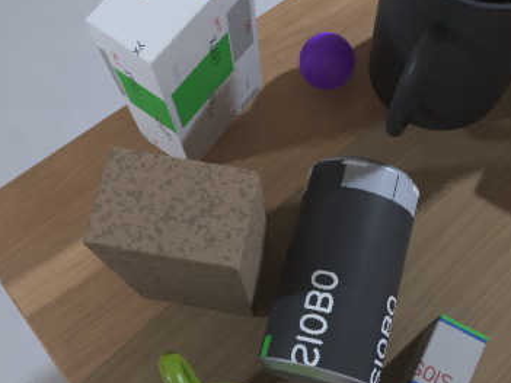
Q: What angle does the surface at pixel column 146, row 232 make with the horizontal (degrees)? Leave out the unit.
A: 0
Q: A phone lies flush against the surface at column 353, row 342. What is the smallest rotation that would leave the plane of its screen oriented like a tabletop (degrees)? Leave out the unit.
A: 24
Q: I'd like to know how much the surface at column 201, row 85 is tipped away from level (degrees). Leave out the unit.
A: 90
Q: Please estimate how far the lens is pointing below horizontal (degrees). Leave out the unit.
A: 69
